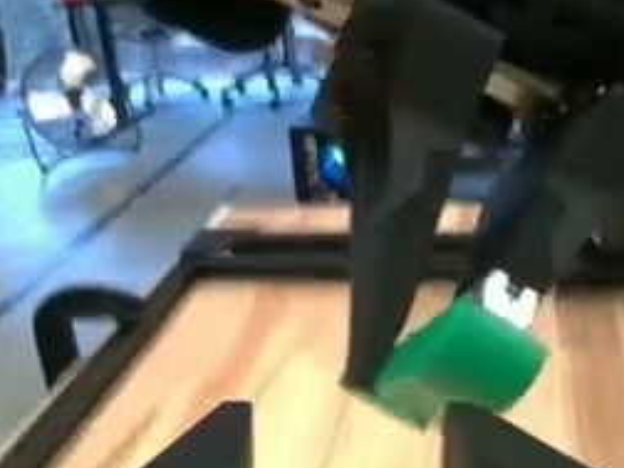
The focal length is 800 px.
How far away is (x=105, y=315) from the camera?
63.9 centimetres

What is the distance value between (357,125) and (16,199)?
156.54 inches

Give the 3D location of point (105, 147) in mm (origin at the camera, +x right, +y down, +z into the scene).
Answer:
(-1163, -482, 4502)

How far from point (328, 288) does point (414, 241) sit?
54.1cm

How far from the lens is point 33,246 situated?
3245 mm

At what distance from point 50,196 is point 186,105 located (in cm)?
152.0

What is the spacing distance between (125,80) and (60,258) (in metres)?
1.856

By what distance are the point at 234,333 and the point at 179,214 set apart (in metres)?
2.828

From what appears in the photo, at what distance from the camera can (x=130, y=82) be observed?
470.3 cm

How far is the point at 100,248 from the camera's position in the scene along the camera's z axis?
3.155 m

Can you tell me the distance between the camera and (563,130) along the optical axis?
181 mm

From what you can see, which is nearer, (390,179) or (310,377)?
(390,179)

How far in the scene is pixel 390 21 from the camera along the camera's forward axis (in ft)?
0.535

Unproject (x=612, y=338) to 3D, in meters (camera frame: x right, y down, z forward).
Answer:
(0.217, 0.076, 0.584)

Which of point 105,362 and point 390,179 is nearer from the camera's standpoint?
point 390,179

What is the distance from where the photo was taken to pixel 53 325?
2.105 feet

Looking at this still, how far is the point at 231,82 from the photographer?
16.035 feet

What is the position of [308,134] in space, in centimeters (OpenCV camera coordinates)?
(-1.6, -31.6, 262.4)

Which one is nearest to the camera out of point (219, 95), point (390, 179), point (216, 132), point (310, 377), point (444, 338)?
point (444, 338)

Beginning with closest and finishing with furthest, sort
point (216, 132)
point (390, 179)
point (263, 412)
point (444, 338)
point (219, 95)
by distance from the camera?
point (444, 338), point (390, 179), point (263, 412), point (216, 132), point (219, 95)

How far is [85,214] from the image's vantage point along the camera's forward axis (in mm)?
3566

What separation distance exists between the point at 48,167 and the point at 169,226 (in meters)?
1.395

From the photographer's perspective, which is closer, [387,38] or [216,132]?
[387,38]
